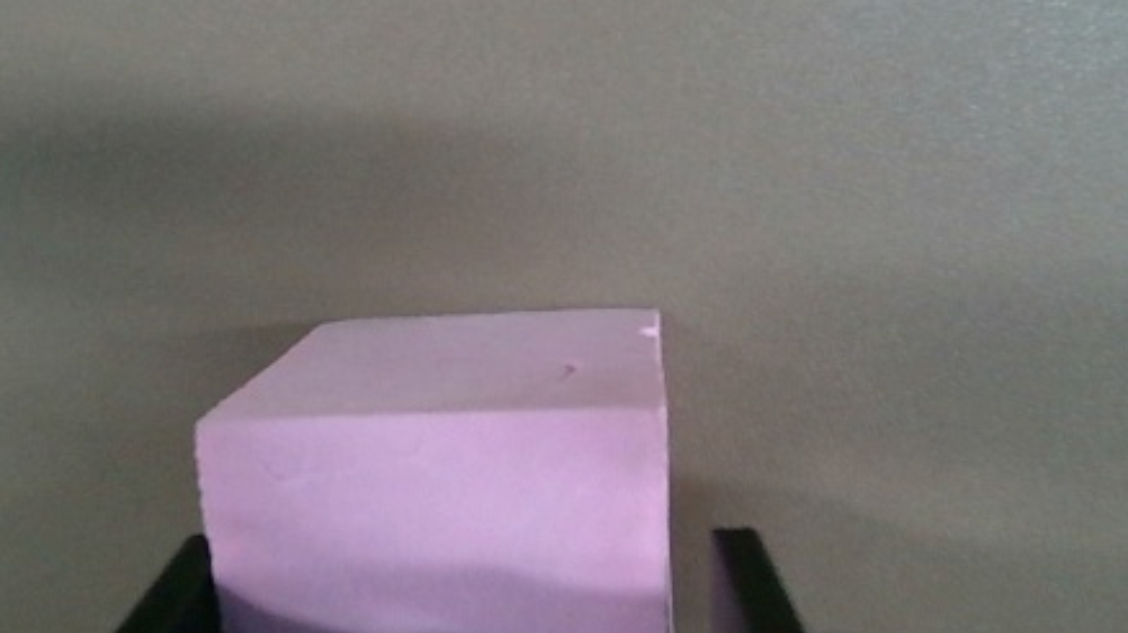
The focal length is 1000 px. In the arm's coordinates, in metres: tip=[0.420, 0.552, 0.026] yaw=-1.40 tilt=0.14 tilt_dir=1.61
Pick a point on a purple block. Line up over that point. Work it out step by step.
Purple block: at (446, 531)
Where the gripper would land: (476, 559)
Gap right in the image ~ 0.002 m
Gap up in the image ~ 0.019 m
Image right, in the arm's axes = (cos(yaw), sin(yaw)) = (cos(-1.40), sin(-1.40)) = (0.170, -0.985)
Image up, in the arm's axes = (-sin(yaw), cos(yaw)) = (0.985, 0.170)
Move = gap right * image right + gap up * image up = 0.002 * (0.170, -0.985) + 0.019 * (0.985, 0.170) = (0.019, 0.001) m
Goal = tip + move = (0.420, 0.552) + (0.019, 0.001) = (0.439, 0.553) m
Distance to move = sqrt(0.019**2 + 0.001**2) = 0.019 m
Lined up before moving (within 0.02 m)? 0.019 < 0.02, so yes
